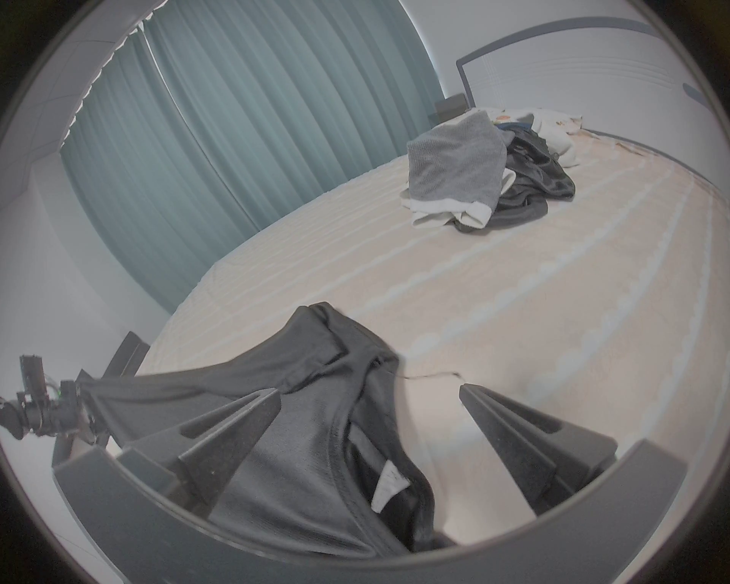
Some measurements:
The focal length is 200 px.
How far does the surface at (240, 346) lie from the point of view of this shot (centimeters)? About 28.1 cm.
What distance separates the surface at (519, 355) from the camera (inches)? About 4.6 in.
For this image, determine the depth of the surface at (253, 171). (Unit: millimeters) About 1158 mm.
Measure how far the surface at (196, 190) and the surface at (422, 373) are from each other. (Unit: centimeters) About 186.4 cm.
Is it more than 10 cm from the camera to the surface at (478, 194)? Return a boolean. True
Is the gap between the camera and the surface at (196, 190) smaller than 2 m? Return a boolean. True
